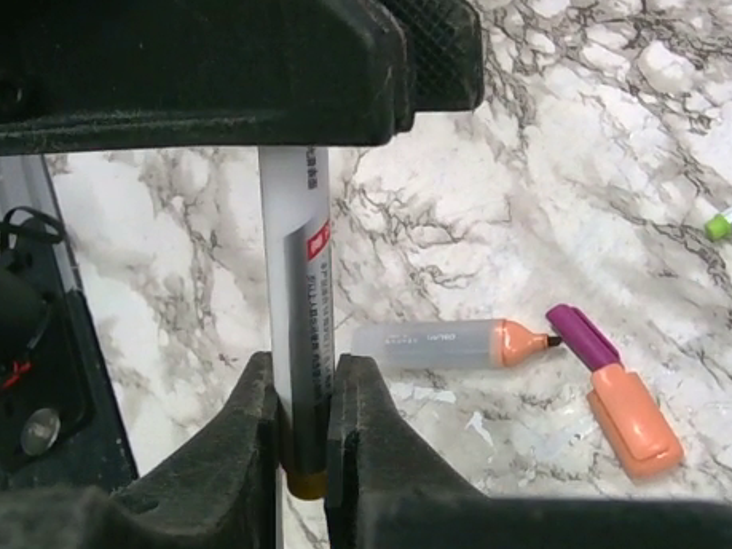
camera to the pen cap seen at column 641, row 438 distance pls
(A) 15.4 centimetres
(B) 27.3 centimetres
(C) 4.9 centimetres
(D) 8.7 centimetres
B
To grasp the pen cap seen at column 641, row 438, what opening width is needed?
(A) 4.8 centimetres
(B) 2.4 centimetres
B
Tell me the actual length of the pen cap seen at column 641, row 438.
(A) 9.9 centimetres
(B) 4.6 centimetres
B
